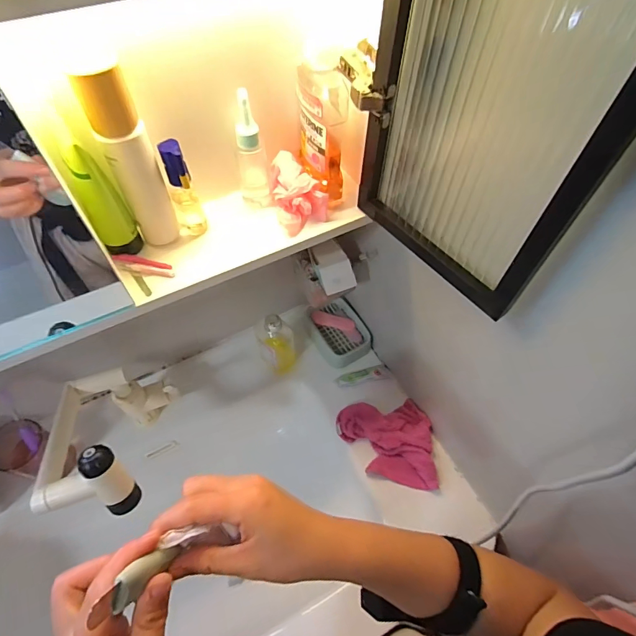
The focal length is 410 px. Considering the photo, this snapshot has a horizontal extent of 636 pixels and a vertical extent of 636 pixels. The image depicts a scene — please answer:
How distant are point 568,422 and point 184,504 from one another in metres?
0.372

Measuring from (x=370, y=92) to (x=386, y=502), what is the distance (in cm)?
56.4

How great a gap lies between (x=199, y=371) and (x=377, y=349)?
0.330 m

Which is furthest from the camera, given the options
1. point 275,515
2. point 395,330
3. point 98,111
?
point 395,330

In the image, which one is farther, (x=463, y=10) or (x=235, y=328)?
(x=235, y=328)

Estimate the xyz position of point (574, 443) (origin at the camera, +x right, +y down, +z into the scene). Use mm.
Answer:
(263, 129, 418)

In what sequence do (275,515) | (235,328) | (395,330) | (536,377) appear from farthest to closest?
(235,328) → (395,330) → (536,377) → (275,515)

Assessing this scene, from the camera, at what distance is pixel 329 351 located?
73.0cm

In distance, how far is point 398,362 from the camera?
69.9cm

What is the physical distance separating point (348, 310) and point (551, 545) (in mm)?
463

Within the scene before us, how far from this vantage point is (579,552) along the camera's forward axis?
488 millimetres

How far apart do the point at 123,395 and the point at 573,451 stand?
22.79 inches

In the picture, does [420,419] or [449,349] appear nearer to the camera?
[449,349]

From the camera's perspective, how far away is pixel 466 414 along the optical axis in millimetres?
566

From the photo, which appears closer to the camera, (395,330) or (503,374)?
(503,374)

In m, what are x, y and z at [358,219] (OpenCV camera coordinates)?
(0.046, -0.111, 0.460)

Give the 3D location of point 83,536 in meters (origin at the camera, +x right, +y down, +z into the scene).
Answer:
(-0.403, 0.376, 0.700)

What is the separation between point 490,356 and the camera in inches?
18.71

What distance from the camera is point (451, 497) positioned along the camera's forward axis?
632 mm

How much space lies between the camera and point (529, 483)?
0.499 m

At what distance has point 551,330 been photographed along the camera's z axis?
0.388 m

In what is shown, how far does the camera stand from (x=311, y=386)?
0.709 metres

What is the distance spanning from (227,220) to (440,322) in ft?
0.980
